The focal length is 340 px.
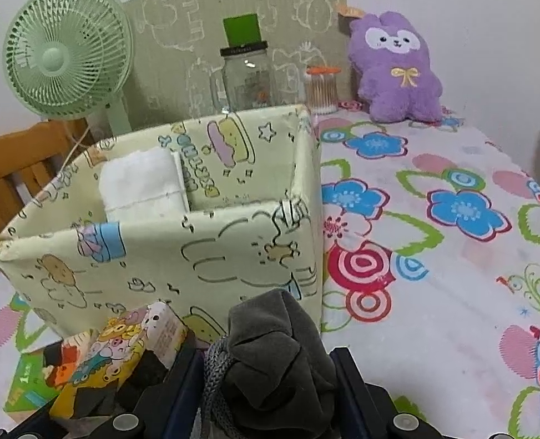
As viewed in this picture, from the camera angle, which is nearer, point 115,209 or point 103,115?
point 115,209

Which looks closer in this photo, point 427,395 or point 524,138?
point 427,395

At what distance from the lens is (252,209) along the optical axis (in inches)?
5.30

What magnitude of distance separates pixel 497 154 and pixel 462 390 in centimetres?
34.5

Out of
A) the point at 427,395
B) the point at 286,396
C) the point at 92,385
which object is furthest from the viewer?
the point at 427,395

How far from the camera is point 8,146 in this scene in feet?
2.091

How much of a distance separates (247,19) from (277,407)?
49.6 cm

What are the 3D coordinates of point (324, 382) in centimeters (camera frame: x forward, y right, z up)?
(9.2, 1.6, -4.8)

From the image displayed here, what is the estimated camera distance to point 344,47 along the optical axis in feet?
1.858

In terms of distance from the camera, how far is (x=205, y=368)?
0.354ft

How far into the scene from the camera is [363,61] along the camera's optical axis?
0.493 m

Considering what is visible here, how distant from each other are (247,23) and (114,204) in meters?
0.345

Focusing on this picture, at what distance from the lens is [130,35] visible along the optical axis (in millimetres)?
394

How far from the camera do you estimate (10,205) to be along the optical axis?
0.734 metres

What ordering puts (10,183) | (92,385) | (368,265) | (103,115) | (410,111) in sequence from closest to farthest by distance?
1. (92,385)
2. (368,265)
3. (410,111)
4. (103,115)
5. (10,183)

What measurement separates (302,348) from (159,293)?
0.094 meters

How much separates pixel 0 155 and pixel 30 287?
0.740 meters

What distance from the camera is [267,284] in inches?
6.05

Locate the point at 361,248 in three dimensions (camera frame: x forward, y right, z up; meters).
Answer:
(0.253, 0.070, -0.021)

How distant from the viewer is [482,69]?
0.548 meters

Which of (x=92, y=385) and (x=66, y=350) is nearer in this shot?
(x=92, y=385)

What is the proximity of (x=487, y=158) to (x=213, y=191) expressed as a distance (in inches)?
12.92

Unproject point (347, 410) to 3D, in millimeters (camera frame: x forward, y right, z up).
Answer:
(81, 22, -51)
